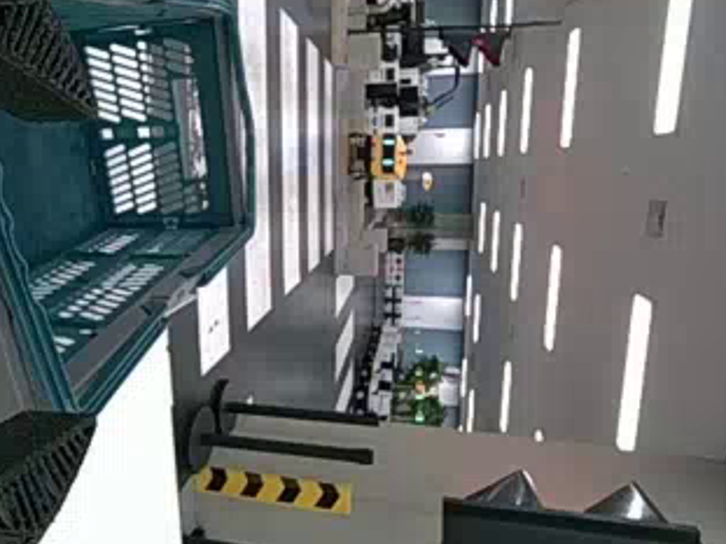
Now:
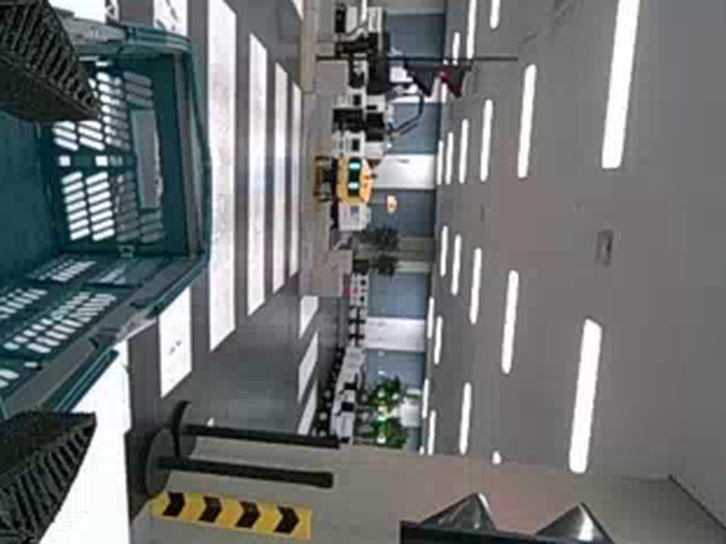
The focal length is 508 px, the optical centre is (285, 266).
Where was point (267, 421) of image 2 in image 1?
[304, 399]
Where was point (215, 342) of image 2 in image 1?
[253, 322]
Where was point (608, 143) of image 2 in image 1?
[660, 107]
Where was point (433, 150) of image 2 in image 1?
[469, 123]
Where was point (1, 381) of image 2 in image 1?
[59, 347]
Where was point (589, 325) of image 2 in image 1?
[638, 301]
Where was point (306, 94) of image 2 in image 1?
[338, 70]
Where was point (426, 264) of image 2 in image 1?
[463, 242]
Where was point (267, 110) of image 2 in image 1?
[299, 88]
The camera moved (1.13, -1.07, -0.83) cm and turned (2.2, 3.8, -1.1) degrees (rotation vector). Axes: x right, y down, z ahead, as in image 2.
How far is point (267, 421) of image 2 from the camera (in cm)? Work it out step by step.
In image 1: (304, 399)
Lens distortion: small
Corrected for the turn = (304, 399) rotated by (-2.2, -3.8, 1.1) degrees = (268, 420)
Disparity in x = 268 − 267 = 1 px, too small to triangulate
Depth ≈ 516.6 cm
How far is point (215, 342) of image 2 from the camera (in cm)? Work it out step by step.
In image 1: (253, 322)
Lens distortion: small
Corrected for the turn = (253, 322) rotated by (-2.2, -3.8, 1.1) degrees = (217, 341)
Disparity in x = 217 − 215 = 2 px, too small to triangulate
Depth ≈ 339.6 cm
